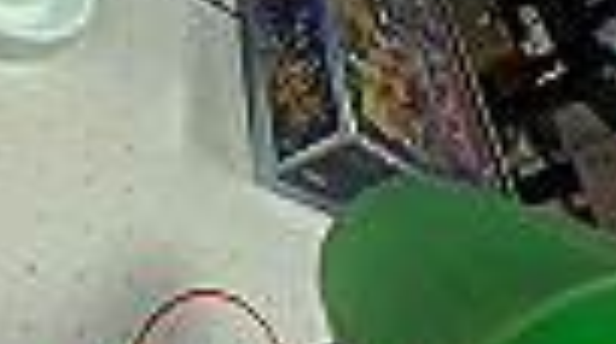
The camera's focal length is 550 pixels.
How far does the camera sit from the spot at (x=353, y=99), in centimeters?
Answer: The spot at (x=353, y=99) sits about 34.1 cm away.
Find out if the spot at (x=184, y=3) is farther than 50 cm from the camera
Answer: No
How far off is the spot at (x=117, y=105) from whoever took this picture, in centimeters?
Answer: Around 29.8 cm.
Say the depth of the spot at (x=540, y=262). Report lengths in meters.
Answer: The depth is 0.104 m.
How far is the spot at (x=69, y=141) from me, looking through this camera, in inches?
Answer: Looks like 10.5 in.
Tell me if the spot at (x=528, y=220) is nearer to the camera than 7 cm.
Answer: No
